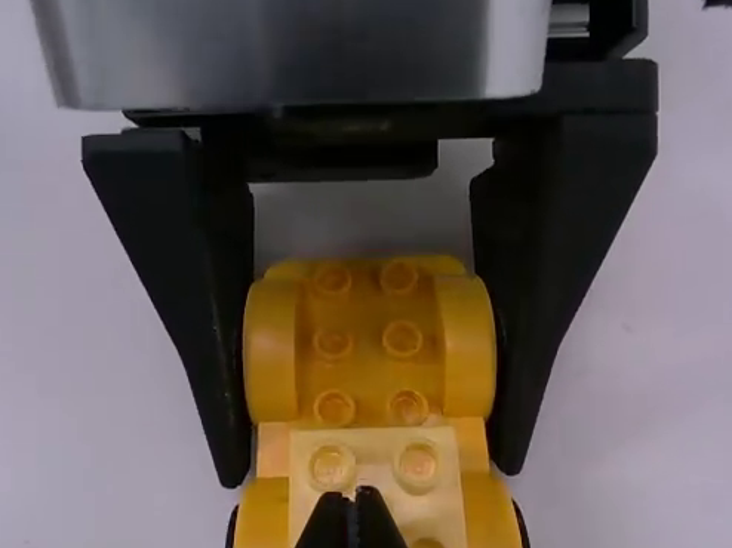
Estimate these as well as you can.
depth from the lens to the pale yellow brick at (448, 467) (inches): 4.4
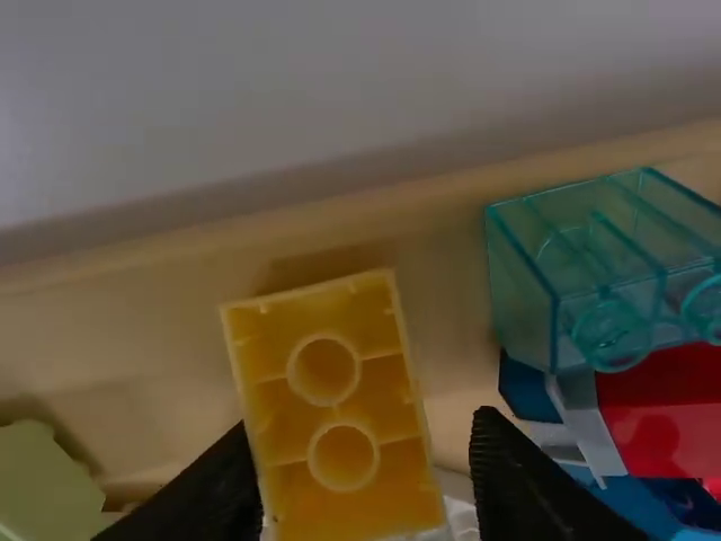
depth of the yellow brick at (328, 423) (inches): 3.1
